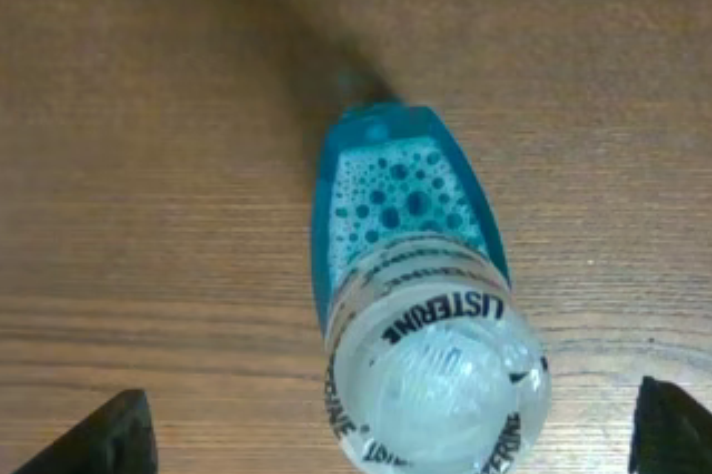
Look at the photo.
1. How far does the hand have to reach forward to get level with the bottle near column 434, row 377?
In the pointing direction, the distance still to close between the jaws and the bottle near column 434, row 377 is 0.5 centimeters.
